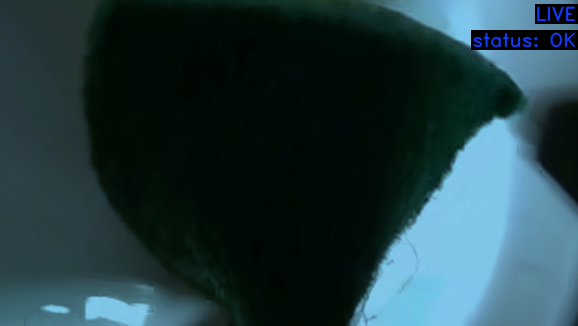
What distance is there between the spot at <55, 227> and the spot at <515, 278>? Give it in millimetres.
122
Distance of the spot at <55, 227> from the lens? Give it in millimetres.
88
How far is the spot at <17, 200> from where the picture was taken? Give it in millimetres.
84
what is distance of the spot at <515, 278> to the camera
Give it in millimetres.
150
